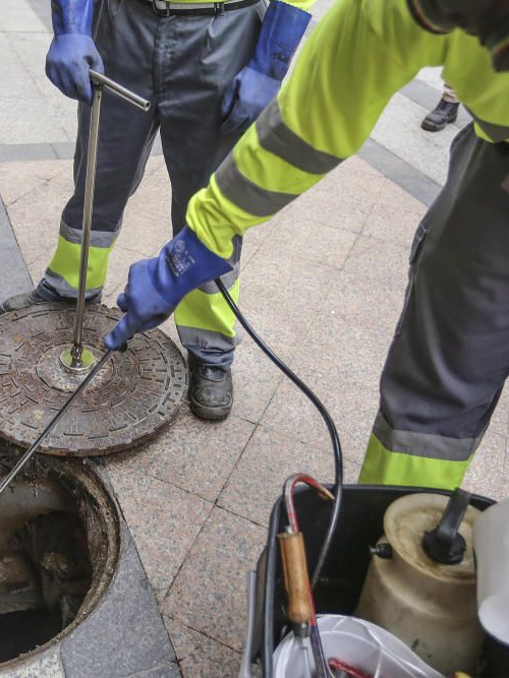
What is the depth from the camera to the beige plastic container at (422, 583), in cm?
123.6
